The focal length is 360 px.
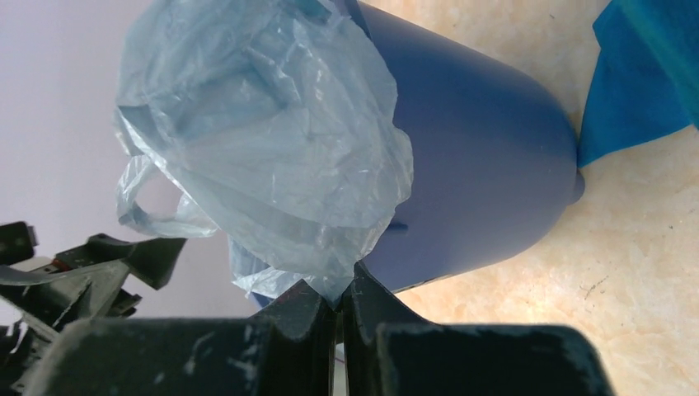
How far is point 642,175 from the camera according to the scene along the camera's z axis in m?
0.30

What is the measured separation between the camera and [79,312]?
0.31 metres

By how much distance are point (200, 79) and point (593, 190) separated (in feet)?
1.14

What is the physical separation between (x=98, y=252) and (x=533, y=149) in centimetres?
45.9

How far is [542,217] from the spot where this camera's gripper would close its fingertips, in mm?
227

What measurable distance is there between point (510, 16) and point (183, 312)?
79.5 cm

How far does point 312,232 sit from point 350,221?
1.2cm

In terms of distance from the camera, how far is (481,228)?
0.24 metres

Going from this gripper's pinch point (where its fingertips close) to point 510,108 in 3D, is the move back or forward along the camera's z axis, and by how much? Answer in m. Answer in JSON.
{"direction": "forward", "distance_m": 0.101}

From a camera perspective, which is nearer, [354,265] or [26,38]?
[354,265]

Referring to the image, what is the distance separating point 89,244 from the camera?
411 millimetres

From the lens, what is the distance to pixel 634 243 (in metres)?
0.30

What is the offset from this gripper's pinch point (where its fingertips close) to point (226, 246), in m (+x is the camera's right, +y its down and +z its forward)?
(-0.280, 0.084, 0.667)

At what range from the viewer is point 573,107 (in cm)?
34.0

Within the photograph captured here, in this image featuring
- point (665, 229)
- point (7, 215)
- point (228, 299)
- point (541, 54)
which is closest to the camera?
point (665, 229)

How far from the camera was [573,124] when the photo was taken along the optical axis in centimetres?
33.5

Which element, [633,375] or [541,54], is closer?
[633,375]

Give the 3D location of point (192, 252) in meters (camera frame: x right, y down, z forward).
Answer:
(-0.344, 0.112, 0.776)

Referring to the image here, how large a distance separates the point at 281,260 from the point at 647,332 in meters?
0.34

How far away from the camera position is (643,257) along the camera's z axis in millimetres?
296

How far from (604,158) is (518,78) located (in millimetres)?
116

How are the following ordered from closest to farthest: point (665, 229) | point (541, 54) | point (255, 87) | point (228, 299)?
point (255, 87) < point (665, 229) < point (541, 54) < point (228, 299)

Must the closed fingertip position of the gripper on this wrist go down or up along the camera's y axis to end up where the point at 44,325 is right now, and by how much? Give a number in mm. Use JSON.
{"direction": "down", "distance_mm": 86}

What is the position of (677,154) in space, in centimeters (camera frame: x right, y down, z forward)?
(25.8, -3.6, 27.7)

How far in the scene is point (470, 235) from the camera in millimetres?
236

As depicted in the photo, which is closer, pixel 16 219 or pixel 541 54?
pixel 541 54

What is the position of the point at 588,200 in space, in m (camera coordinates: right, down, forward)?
(0.223, 0.000, 0.331)
